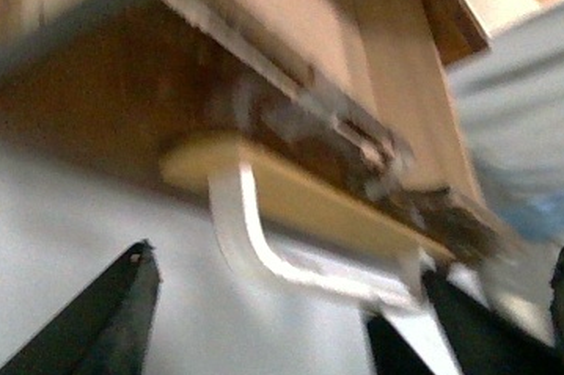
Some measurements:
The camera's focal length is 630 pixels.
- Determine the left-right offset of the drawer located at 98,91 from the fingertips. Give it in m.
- Left: 0.049 m
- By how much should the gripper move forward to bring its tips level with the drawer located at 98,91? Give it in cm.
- 4.3 cm
